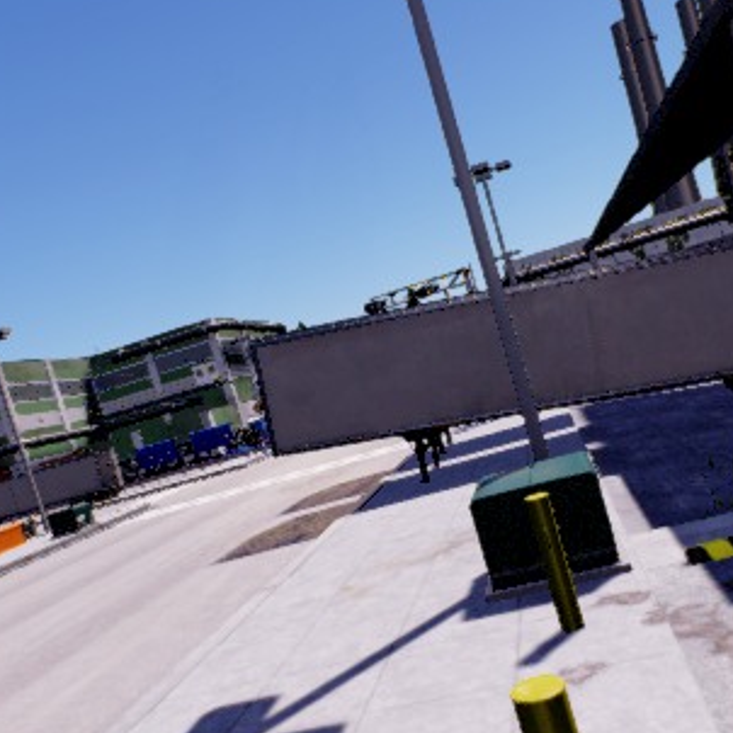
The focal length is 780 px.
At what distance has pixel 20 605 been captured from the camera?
1902 centimetres

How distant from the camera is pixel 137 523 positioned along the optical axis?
32792mm

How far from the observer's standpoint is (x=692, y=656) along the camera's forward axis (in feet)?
18.4

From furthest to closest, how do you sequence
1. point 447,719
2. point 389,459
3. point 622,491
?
point 389,459 → point 622,491 → point 447,719

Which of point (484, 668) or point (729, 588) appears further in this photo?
point (729, 588)

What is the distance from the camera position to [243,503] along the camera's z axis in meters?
27.9

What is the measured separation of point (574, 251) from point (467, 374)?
2523 inches

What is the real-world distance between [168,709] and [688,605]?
5014 mm

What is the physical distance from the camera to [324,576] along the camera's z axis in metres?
11.3

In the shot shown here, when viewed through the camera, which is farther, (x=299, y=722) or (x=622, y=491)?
(x=622, y=491)

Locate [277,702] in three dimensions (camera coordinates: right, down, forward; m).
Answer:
(-0.79, 3.04, 6.78)

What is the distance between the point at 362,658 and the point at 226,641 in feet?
8.73

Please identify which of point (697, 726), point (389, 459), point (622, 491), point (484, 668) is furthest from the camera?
point (389, 459)

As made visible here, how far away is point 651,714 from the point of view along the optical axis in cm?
468

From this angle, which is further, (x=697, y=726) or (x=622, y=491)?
(x=622, y=491)

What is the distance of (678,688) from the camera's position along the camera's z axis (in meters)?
4.92

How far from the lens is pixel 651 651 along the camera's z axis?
18.3 feet

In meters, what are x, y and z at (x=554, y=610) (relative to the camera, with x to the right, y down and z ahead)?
(1.77, 2.30, 7.04)

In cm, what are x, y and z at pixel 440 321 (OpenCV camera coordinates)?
(170, -94, 1758)

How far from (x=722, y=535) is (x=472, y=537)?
3.54m

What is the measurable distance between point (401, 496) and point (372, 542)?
13.7 feet

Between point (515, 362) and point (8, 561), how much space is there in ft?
85.2

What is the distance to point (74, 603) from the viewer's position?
1706 cm
